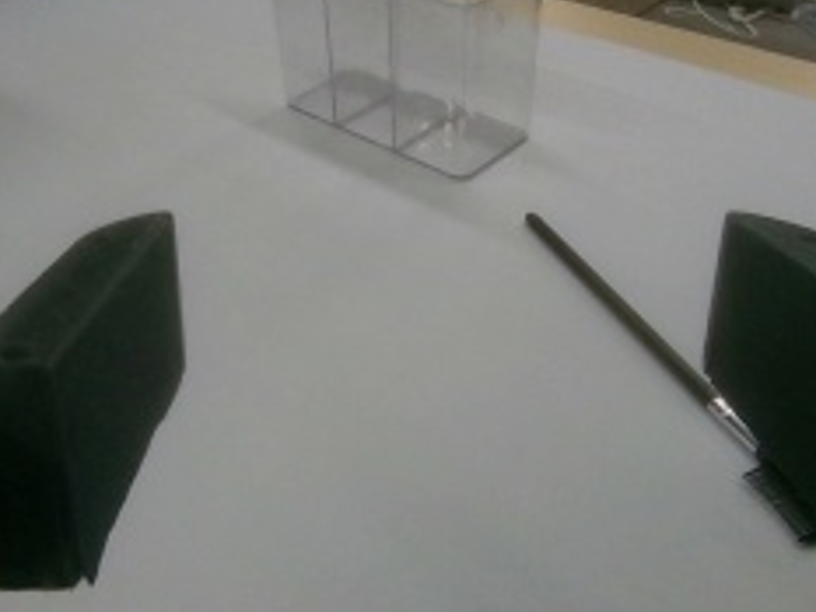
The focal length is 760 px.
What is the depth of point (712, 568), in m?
0.203
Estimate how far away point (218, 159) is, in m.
0.384
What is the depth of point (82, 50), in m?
0.500
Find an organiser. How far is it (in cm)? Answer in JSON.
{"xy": [415, 82], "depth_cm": 34.7}
